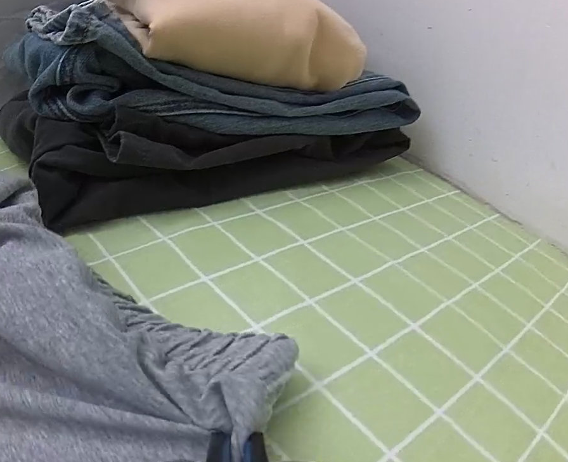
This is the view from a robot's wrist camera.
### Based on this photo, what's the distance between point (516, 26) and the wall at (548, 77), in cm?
Somewhere around 5.2 cm.

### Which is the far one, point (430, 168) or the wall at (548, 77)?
That would be point (430, 168).

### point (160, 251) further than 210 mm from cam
yes

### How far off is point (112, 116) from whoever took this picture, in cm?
Approximately 28.8 cm.

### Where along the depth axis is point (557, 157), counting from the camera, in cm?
I'd estimate 35.7 cm.

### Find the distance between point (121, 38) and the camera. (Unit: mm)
260 mm from the camera.

